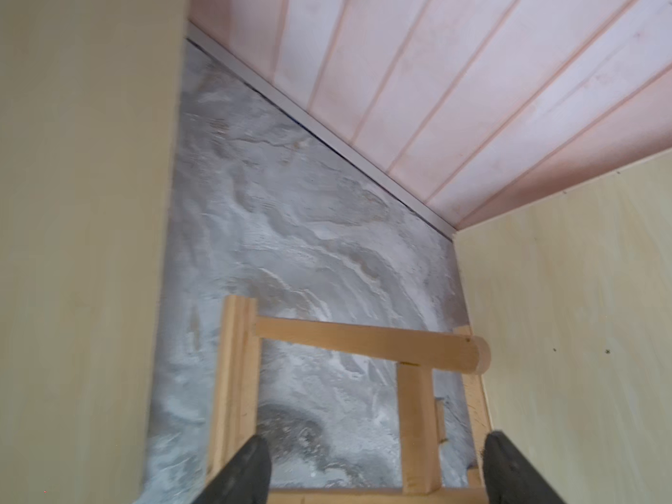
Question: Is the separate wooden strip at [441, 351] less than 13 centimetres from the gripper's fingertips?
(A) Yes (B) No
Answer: (A) Yes

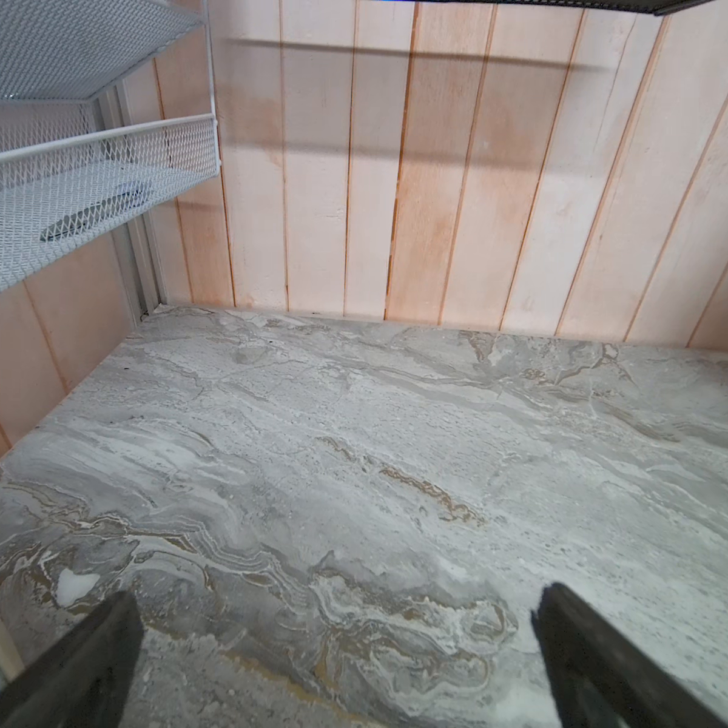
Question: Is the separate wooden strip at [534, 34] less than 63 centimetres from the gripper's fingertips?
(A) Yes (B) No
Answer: (A) Yes

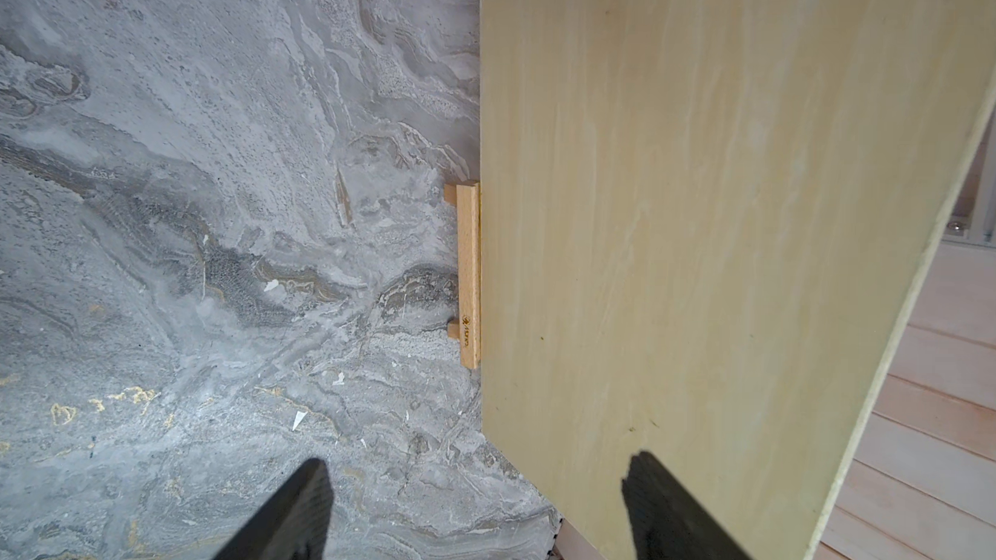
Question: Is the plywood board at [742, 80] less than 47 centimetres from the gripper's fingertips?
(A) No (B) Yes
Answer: (B) Yes

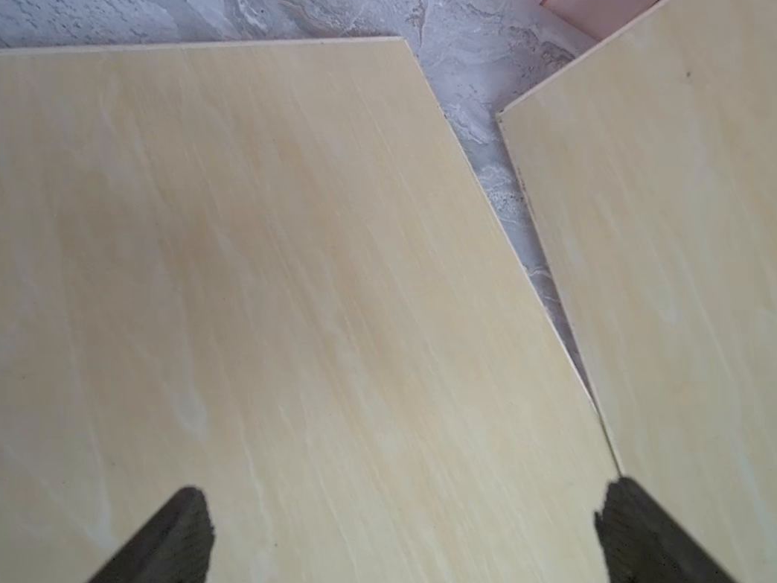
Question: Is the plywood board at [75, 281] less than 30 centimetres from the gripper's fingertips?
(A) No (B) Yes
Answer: (B) Yes

